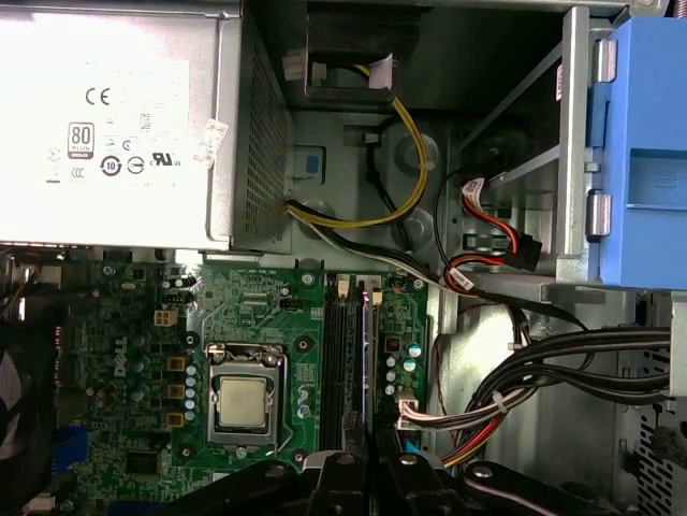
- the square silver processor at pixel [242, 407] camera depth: 27 cm
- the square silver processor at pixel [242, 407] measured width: 3 cm
